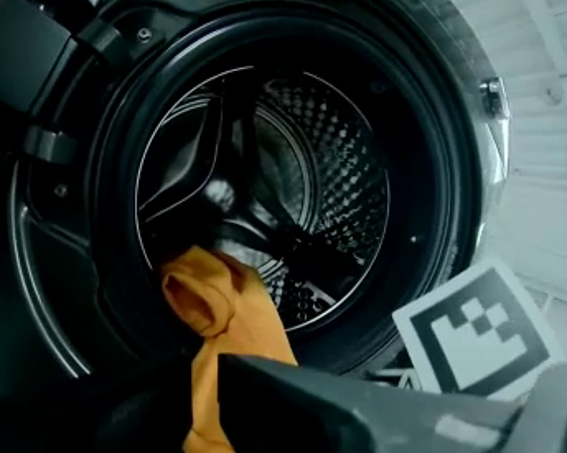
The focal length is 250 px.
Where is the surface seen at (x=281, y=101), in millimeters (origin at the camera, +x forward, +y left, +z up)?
(601, -6, 312)

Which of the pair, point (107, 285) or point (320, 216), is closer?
point (107, 285)

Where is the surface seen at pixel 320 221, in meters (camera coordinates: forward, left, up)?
(0.695, -0.100, 0.013)

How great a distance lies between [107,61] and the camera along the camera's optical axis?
11.8 centimetres

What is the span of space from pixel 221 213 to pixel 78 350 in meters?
0.523

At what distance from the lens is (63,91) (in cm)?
11.2

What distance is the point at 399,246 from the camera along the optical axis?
1.138 ft

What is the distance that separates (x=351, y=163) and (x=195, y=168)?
0.355 metres

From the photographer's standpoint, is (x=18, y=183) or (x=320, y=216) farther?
(x=320, y=216)

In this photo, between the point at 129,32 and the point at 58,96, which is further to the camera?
the point at 129,32

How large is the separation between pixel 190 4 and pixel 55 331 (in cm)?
29.1

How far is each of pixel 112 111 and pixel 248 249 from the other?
559 millimetres

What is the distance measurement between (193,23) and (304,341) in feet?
1.275

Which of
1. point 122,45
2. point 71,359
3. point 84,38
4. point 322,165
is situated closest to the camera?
point 84,38

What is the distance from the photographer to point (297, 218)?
2.385 ft

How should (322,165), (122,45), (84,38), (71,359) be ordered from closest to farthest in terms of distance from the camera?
(84,38) < (122,45) < (71,359) < (322,165)

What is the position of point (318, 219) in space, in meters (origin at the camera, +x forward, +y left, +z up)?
(0.707, -0.097, 0.018)

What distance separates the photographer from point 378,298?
1.124 ft

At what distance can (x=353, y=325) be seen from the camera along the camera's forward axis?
34.0 centimetres

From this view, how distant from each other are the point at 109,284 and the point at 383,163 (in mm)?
363

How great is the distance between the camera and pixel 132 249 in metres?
0.162

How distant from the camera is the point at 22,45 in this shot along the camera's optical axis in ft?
0.200

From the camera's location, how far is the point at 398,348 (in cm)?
32.2
